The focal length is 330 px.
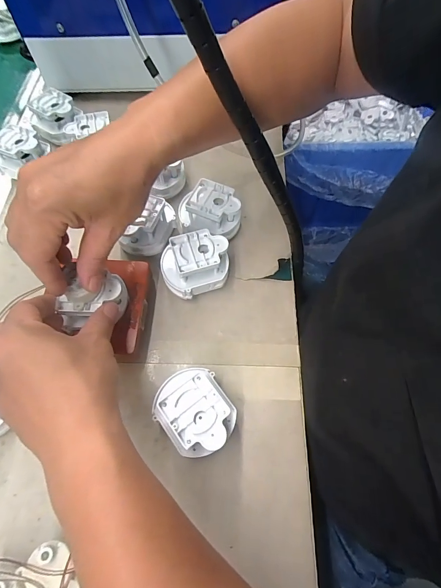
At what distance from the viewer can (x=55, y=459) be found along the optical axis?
7.51 inches

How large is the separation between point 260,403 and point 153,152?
0.768 feet

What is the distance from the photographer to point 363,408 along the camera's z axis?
0.266 meters

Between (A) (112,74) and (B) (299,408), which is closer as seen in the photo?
(B) (299,408)

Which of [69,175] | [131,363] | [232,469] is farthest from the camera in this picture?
[131,363]

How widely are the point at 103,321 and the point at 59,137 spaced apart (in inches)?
11.94

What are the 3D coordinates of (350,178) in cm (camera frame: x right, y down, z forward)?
(30.2, -26.8, 74.8)

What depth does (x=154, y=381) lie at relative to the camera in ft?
1.040

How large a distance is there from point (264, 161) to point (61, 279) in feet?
0.599

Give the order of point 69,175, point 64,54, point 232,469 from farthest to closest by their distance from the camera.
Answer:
point 64,54, point 232,469, point 69,175

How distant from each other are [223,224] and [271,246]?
0.061 meters

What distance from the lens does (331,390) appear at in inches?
11.58

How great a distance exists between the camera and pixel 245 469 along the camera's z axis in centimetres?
28.5

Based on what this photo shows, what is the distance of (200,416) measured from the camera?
261 millimetres

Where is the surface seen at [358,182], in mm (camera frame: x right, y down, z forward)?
(321, -260, 751)

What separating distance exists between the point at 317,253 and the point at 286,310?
0.651 metres

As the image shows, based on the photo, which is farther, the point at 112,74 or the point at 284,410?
the point at 112,74

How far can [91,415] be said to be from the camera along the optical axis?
19.3 cm

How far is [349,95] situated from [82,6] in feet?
1.474

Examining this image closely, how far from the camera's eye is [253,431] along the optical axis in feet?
0.977

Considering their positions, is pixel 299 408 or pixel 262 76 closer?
pixel 262 76

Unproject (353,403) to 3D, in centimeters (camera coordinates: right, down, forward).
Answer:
(11.1, 9.1, 27.5)

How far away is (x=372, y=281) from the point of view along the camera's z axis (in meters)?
0.259
